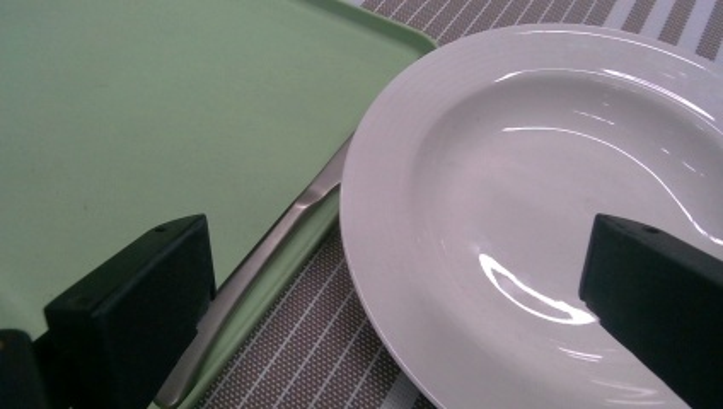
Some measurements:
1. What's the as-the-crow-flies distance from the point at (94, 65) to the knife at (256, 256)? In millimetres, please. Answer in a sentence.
The distance of the point at (94, 65) from the knife at (256, 256) is about 196 mm.
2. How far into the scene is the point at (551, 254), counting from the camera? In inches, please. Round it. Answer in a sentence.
From the lens, the point at (551, 254) is about 7 in away.
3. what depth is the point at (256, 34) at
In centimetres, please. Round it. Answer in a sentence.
In camera coordinates, the point at (256, 34) has a depth of 26 cm.
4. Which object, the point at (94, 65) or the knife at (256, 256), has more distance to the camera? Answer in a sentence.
Between the point at (94, 65) and the knife at (256, 256), the greater distance from the camera belongs to the point at (94, 65).
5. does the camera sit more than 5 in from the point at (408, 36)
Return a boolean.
True
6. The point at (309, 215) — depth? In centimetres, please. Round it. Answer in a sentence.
From the lens, the point at (309, 215) is about 20 cm away.
